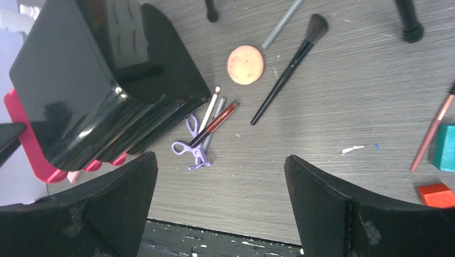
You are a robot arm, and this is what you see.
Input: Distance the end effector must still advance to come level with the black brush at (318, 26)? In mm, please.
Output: Something like 216 millimeters.
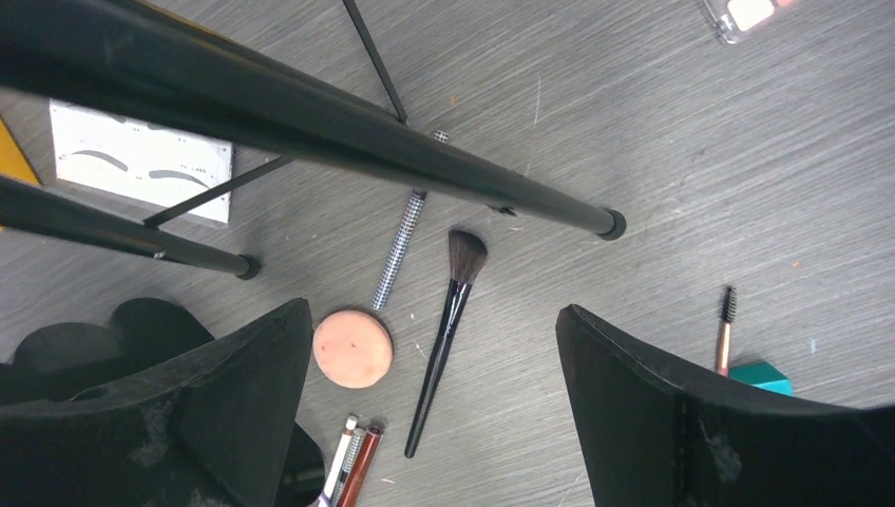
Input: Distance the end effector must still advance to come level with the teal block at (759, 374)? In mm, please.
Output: Something like 41 millimeters.
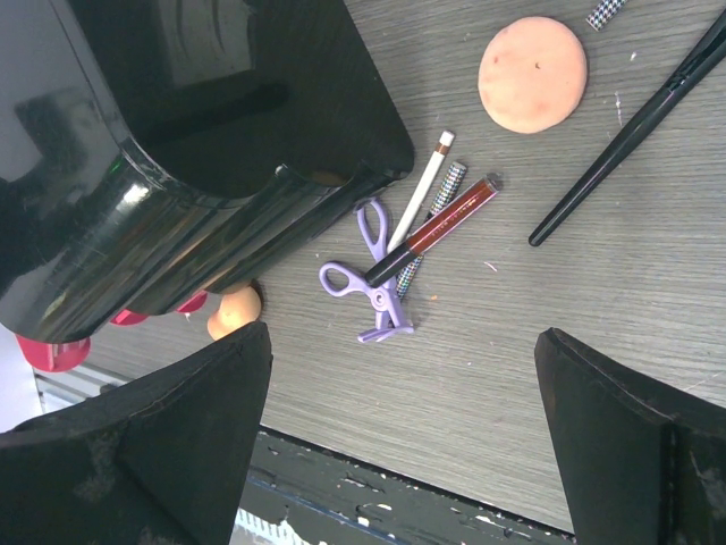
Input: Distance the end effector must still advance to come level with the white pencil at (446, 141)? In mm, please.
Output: Something like 175 millimeters.
